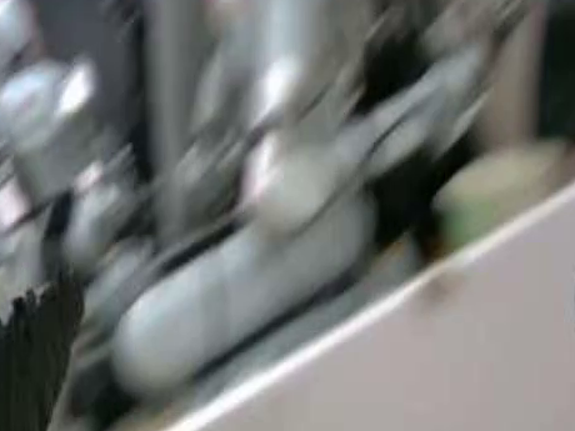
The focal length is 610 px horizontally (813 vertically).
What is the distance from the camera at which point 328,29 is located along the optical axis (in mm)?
1068

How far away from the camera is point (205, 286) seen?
110.1 centimetres

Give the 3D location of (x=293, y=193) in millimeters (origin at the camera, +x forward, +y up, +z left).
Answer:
(896, 24, -9)

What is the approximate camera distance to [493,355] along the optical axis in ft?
2.143

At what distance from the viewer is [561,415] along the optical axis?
2.271 ft

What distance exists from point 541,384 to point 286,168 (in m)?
0.421

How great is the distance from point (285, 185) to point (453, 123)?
13.59 inches

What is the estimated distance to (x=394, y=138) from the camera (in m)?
0.998

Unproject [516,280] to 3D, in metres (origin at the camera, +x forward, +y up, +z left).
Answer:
(0.655, -0.053, -0.249)

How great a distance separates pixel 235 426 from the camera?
564mm

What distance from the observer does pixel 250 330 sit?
3.686 feet

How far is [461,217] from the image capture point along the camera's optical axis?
4.387 ft

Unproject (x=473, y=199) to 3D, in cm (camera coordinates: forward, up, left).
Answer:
(134.6, 2.6, -41.1)

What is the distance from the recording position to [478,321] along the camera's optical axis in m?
0.643

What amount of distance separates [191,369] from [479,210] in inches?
26.32
